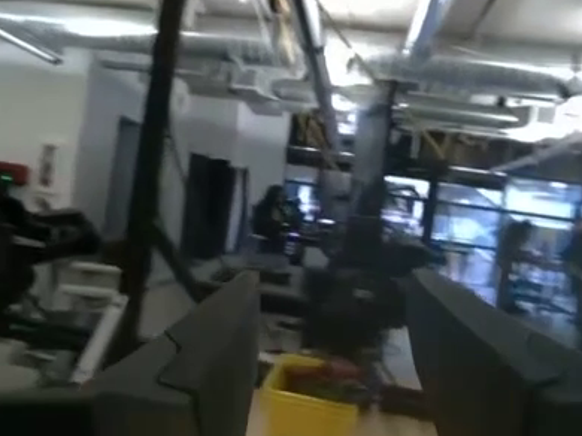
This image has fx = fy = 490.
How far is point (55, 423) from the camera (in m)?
0.035
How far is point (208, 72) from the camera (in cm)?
543.2
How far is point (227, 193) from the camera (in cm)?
555.3
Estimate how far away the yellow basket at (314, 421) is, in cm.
57.1
